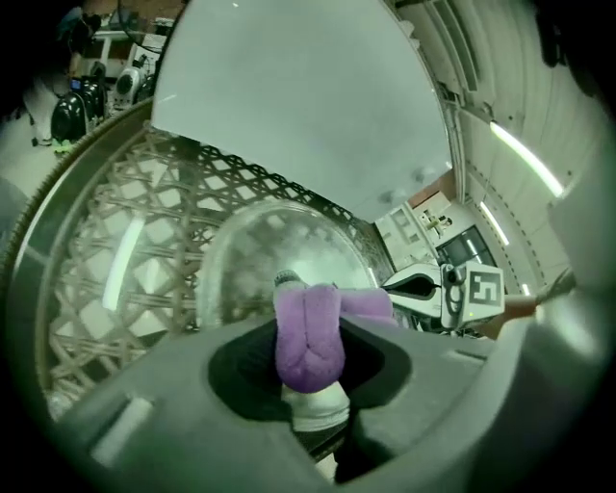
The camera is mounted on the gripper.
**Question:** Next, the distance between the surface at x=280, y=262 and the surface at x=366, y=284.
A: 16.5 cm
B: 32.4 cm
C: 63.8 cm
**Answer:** A: 16.5 cm

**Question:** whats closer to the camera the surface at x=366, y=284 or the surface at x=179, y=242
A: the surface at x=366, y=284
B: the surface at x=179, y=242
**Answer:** B: the surface at x=179, y=242

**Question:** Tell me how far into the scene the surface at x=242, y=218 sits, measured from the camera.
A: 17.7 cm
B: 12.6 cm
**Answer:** B: 12.6 cm

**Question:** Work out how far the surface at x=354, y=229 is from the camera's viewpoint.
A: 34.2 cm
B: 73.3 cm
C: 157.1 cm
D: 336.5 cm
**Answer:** A: 34.2 cm

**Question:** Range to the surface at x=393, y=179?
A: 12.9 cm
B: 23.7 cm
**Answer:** B: 23.7 cm

